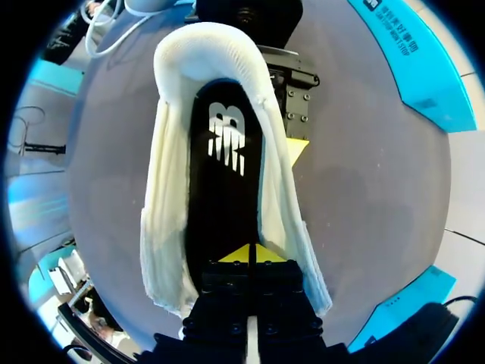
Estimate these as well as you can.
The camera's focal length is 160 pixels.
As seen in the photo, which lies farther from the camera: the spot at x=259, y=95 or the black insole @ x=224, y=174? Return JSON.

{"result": "black insole @ x=224, y=174"}

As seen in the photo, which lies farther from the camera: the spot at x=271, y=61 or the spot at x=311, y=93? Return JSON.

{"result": "spot at x=311, y=93"}

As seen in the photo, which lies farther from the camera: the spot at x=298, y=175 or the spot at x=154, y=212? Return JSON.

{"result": "spot at x=298, y=175"}

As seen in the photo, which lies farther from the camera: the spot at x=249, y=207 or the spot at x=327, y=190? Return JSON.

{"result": "spot at x=327, y=190"}

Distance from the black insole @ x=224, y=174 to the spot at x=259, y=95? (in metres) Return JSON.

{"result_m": 0.068}

